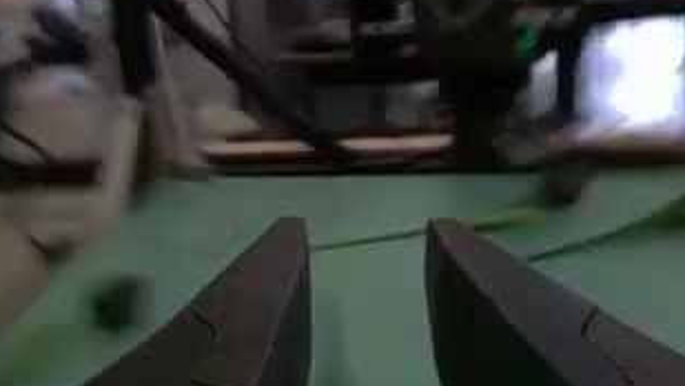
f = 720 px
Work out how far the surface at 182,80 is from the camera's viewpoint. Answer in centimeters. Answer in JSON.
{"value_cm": 80.3}
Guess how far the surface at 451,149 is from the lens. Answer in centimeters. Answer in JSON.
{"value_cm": 77.5}
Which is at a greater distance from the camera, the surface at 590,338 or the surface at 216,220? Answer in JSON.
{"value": "surface at 216,220"}
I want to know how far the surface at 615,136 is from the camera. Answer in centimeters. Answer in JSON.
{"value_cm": 77.9}
